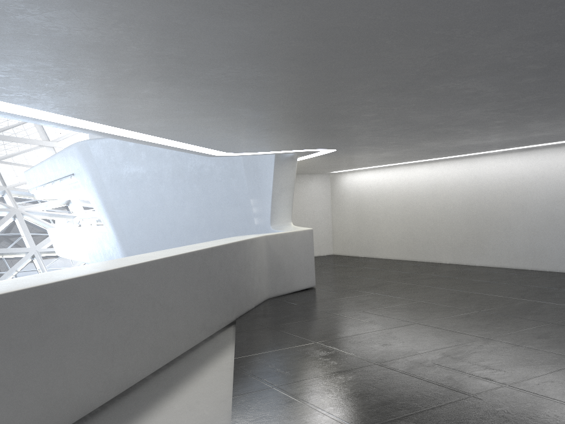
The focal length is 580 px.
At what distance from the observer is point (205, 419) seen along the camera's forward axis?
687 cm

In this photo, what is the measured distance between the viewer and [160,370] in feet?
30.1

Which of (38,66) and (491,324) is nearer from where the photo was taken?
(38,66)

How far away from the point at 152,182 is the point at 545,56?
19.1 metres

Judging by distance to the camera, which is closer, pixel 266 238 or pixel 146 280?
pixel 146 280

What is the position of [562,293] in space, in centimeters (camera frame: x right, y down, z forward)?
(673, 195, 1359)

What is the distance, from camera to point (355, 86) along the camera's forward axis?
740cm

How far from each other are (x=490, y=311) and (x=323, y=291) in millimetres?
5106

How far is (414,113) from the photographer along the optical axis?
10.1 m

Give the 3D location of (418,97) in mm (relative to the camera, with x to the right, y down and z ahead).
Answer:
(2021, -1711, 8520)

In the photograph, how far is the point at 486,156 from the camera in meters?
19.4

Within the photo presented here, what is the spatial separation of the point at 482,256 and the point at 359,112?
1216cm

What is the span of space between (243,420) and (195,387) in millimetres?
1817

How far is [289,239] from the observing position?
15871mm

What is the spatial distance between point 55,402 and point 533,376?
591 centimetres

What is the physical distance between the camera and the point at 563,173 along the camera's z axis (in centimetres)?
1701

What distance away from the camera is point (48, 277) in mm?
7056

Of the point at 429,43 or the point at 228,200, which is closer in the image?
the point at 429,43

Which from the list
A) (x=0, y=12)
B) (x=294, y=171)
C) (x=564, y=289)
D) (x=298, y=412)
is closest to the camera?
(x=0, y=12)

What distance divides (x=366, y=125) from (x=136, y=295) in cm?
557

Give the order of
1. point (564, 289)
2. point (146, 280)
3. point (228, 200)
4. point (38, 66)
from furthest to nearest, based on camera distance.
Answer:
point (228, 200) > point (564, 289) > point (146, 280) > point (38, 66)

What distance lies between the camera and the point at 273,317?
40.9ft

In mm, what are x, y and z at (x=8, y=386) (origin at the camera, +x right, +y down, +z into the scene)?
(-2724, 1732, 5812)
